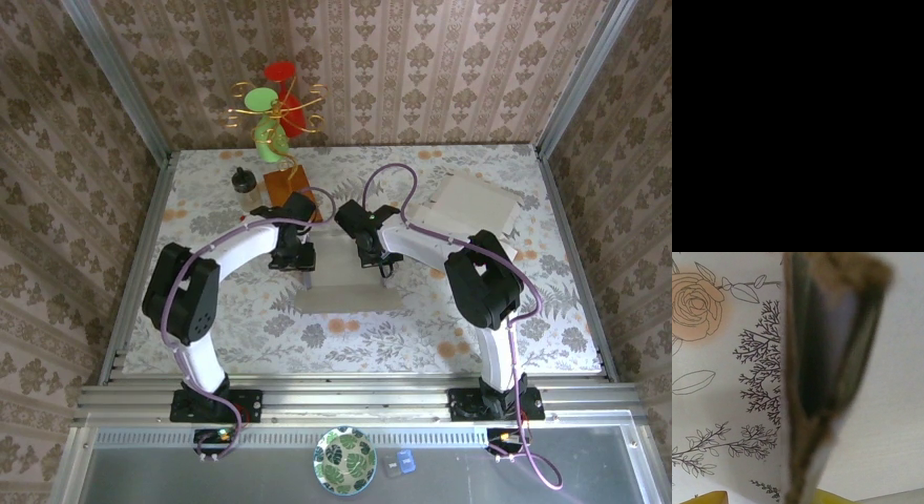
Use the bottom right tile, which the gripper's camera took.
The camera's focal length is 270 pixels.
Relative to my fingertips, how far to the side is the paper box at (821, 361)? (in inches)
1.0 in to the right.
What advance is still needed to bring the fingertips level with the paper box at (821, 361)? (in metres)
About 0.044 m.
